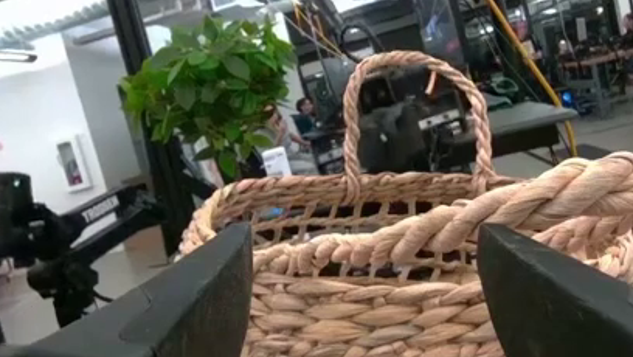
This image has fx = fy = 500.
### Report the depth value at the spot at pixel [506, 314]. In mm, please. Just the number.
93

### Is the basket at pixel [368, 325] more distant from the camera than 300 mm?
no

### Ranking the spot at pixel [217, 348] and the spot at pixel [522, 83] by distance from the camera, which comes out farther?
spot at pixel [522, 83]

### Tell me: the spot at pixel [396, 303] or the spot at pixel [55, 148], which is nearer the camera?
spot at pixel [396, 303]

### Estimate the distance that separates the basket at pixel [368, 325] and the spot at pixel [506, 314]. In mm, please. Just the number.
113

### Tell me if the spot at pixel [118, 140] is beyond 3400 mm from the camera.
yes

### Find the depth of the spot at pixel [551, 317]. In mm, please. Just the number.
79

